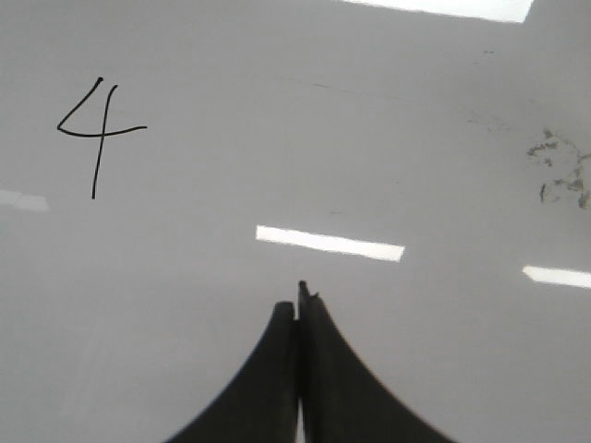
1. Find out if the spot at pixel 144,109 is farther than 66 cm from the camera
no
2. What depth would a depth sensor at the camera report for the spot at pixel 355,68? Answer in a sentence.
Along the camera's viewing axis, the spot at pixel 355,68 is 35.6 cm out.
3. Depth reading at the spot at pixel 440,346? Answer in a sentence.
The spot at pixel 440,346 sits 33.2 cm from the camera.
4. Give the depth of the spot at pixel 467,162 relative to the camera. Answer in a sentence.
In camera coordinates, the spot at pixel 467,162 has a depth of 34.6 cm.
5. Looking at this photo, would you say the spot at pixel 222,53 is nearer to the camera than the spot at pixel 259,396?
no
